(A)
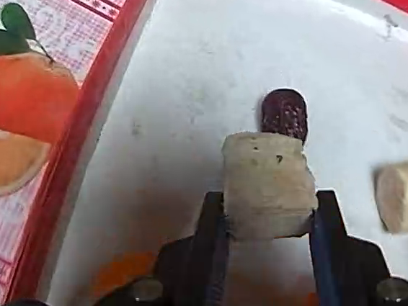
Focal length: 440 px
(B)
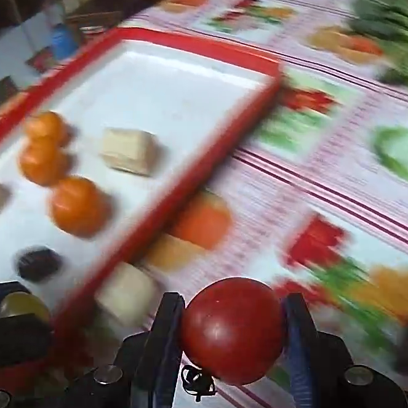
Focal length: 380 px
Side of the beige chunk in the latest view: left.
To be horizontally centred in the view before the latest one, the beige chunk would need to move left.
